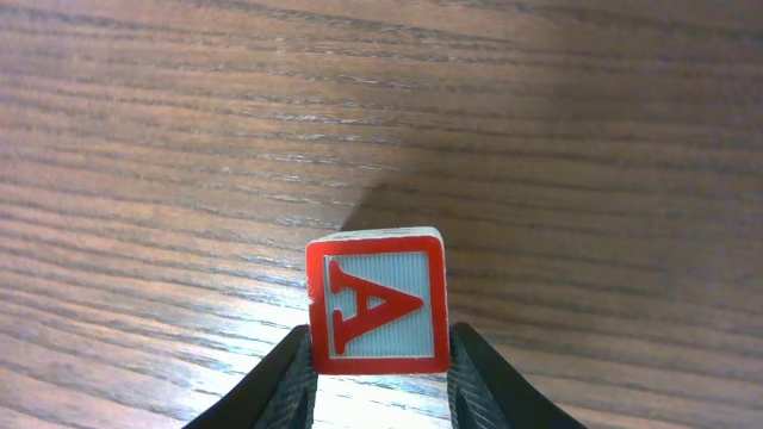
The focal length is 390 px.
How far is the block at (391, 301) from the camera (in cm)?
9.0
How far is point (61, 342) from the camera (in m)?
0.127
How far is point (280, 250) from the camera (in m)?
0.118
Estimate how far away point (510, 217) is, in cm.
10.9
